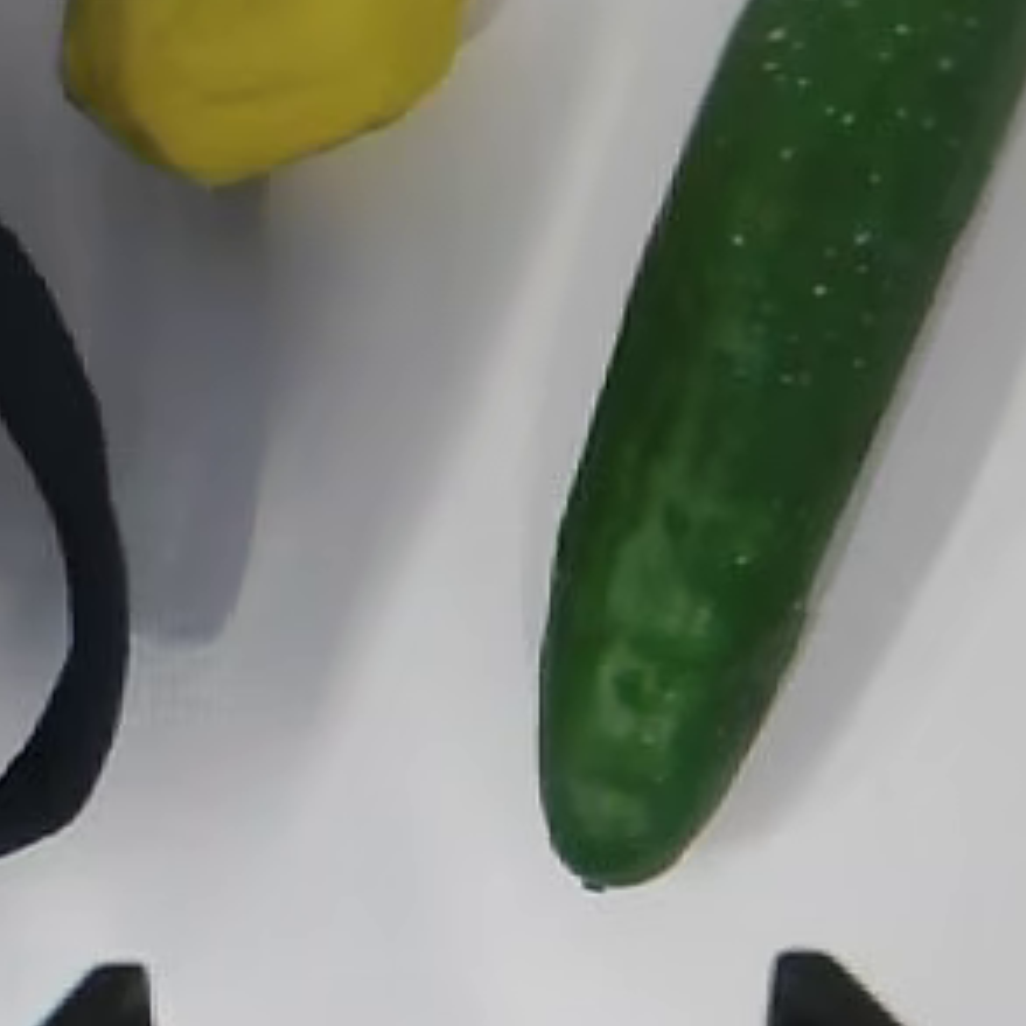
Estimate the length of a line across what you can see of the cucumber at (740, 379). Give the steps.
Actual span ≈ 4.1 cm
Edges: (626, 332), (875, 434)
Span in the image = sqrt((875 - 626)^2 + (434 - 332)^2) = 269 px
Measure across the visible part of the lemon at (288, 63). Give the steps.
Actual span ≈ 6.0 cm
Edges: (64, 63), (453, 63)
Span in the image = 453 - 64 = 389 px
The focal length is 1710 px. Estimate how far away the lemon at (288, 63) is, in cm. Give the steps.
Distance = focal length * actual span / span in the image = 1710 * 6.0 / 389 = 26.4 cm
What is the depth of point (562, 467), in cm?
29.4
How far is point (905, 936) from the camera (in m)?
0.292
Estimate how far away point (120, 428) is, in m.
0.320
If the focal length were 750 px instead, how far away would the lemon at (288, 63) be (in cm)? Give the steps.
Distance = focal length * actual span / span in the image = 750 * 6.0 / 389 = 11.6 cm
